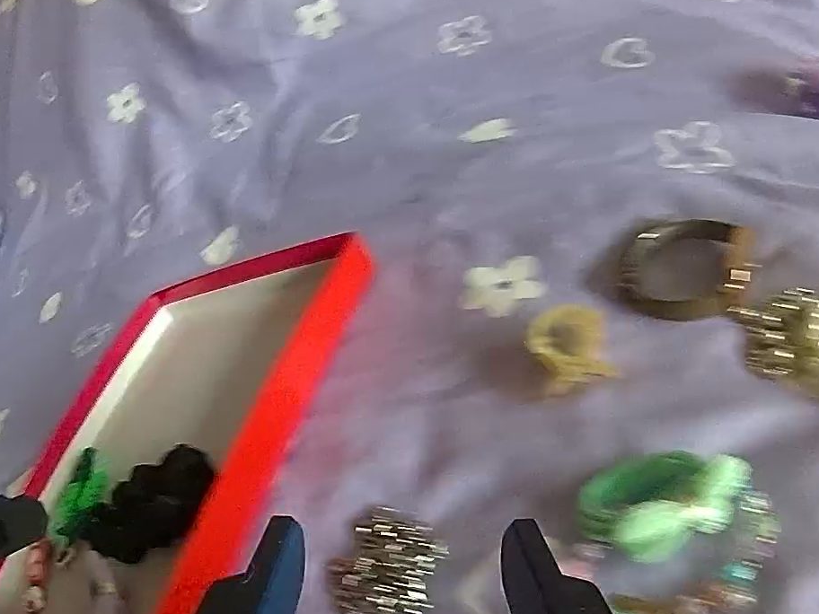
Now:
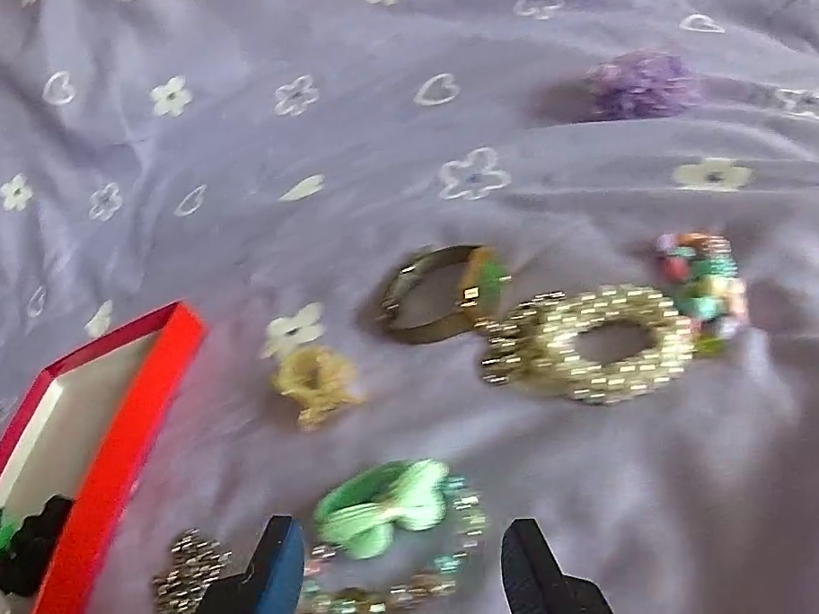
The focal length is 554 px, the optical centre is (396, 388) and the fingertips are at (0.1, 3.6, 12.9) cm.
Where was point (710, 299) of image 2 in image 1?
out of view
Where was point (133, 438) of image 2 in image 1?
[294, 384]
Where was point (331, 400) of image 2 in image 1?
[587, 371]
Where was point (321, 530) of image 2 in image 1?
[603, 526]
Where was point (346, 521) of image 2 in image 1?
[641, 518]
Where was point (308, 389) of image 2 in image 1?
[560, 353]
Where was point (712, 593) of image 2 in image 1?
out of view
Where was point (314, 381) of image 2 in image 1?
[565, 344]
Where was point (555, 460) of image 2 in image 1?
out of view
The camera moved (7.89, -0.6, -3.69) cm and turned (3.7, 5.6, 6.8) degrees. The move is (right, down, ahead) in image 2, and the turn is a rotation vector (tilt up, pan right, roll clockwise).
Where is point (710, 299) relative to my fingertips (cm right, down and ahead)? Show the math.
Match in image 1: out of view, so can't triangulate
Depth: about 19.0 cm
Right of the camera: about 12.3 cm
Down from the camera: about -3.5 cm
From the fingertips = (right, down, depth) - fingertips = (12.3, -3.5, 19.0) - (0.1, 3.6, 12.9) = (12.2, -7.1, 6.1) cm
Would closing now pinch that exact spot? no
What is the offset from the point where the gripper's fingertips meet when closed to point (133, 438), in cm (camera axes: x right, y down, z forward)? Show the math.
Match in image 1: (294, 384)
Lens distortion: too large to triangulate
Depth: about 28.9 cm
Right of the camera: about -15.0 cm
Down from the camera: about 2.8 cm
From the fingertips = (right, down, depth) - fingertips = (-15.0, 2.8, 28.9) - (0.1, 3.6, 12.9) = (-15.1, -0.8, 16.0) cm
Would closing now pinch that exact spot? no
